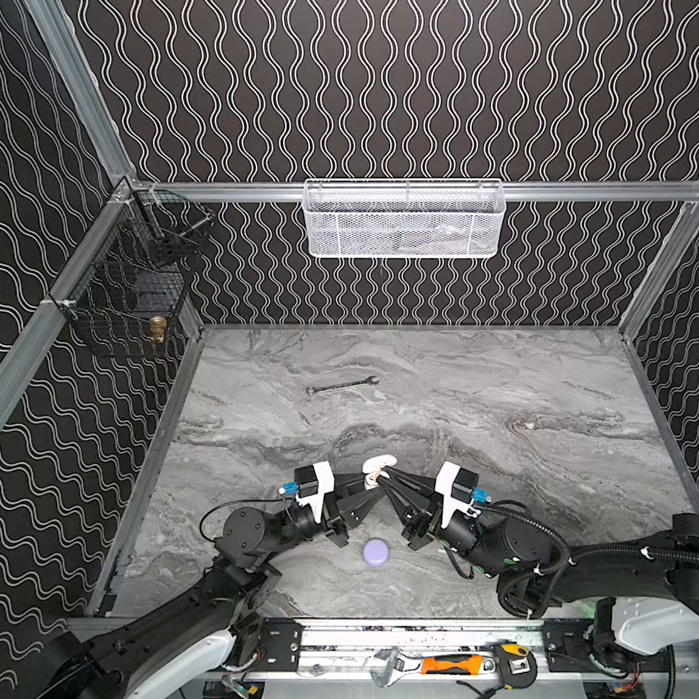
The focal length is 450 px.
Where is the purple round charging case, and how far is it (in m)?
(376, 550), 0.853 m
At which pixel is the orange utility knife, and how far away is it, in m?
(475, 665), 0.735 m
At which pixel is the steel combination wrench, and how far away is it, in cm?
(369, 378), 112.2 cm
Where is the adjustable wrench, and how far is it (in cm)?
(383, 665), 74.0 cm
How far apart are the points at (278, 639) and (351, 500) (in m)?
0.322
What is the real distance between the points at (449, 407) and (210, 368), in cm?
60.3
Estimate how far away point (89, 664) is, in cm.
44.9
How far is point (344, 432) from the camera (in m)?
1.027
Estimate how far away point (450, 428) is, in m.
1.037
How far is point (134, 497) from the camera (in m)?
0.986
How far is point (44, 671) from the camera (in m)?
0.438
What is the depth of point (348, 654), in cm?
75.7
